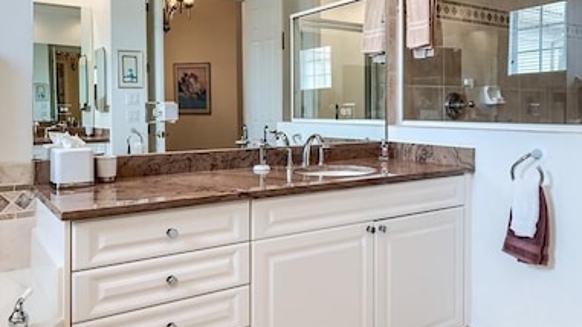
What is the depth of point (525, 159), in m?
2.098
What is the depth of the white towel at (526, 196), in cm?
203.5
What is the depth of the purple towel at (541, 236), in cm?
200.0
